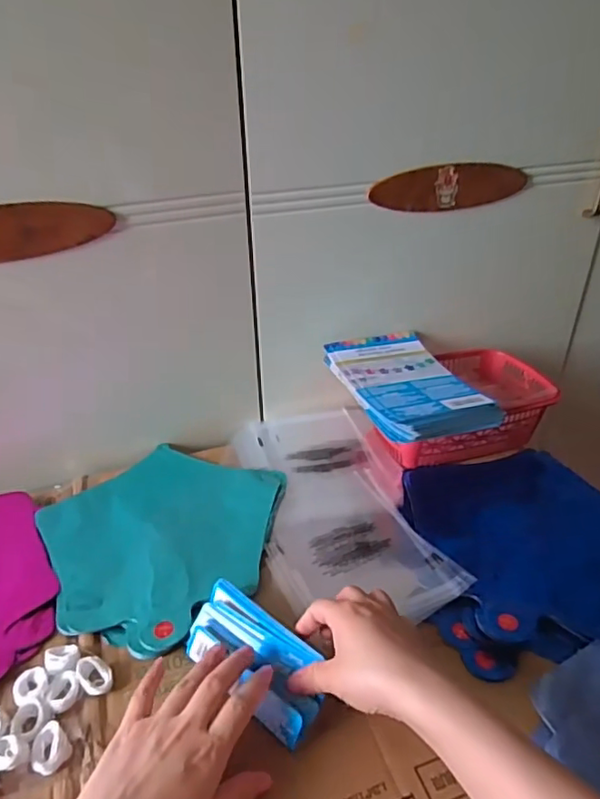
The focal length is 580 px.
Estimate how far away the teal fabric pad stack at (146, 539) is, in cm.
57.0
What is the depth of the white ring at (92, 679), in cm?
44.0
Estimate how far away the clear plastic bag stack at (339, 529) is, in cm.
61.1
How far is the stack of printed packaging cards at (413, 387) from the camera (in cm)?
64.0
